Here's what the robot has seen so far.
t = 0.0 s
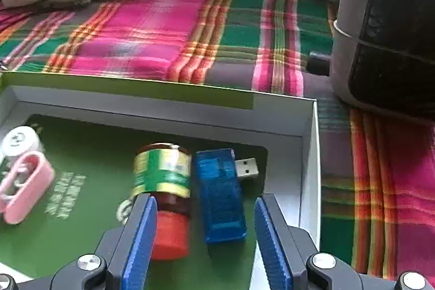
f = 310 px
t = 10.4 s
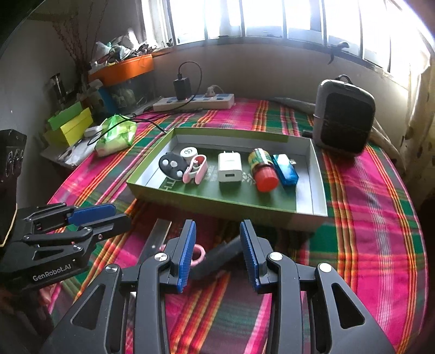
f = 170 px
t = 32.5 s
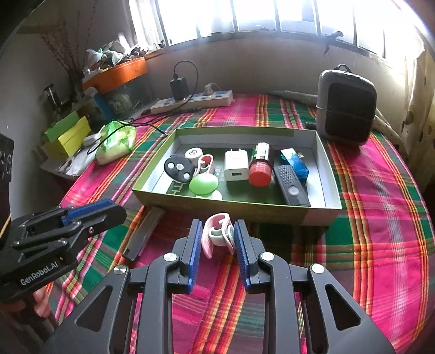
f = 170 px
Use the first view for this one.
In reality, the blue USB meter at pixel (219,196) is 2.3 centimeters wide.
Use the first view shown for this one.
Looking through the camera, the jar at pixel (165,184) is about 14.9 centimeters away.
